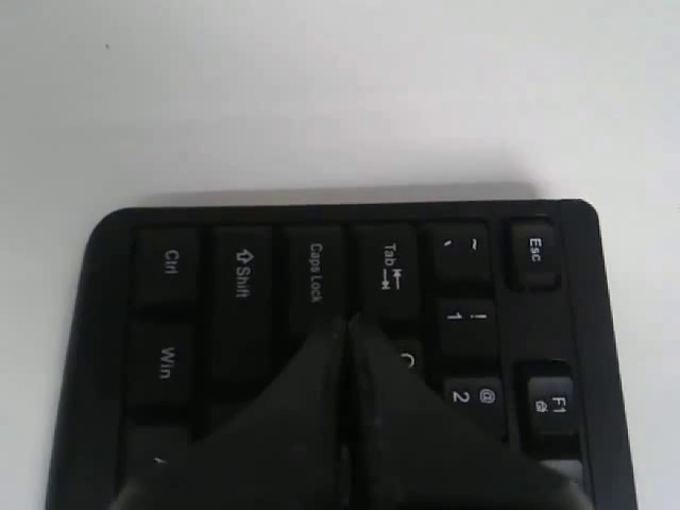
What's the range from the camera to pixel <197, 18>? 17.1 centimetres
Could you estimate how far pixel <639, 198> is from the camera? 16.1 centimetres
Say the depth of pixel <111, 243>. 14.1 centimetres
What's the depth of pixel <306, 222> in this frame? 14.1 centimetres
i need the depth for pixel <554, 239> 13.9 centimetres
